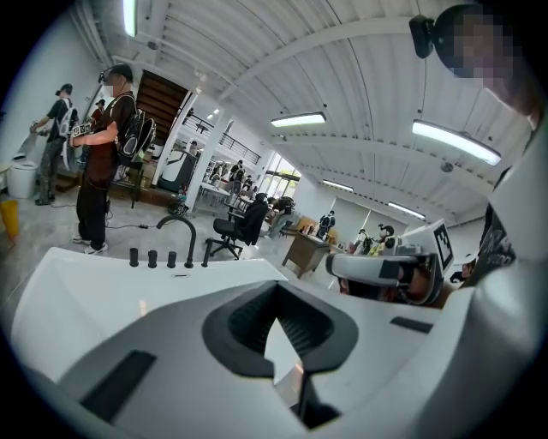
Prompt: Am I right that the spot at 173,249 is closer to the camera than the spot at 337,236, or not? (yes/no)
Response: Yes.

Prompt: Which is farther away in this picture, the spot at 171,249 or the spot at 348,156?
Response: the spot at 348,156

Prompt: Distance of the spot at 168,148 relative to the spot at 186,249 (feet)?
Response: 7 ft or so.

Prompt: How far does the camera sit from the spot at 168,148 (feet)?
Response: 7 ft or so.

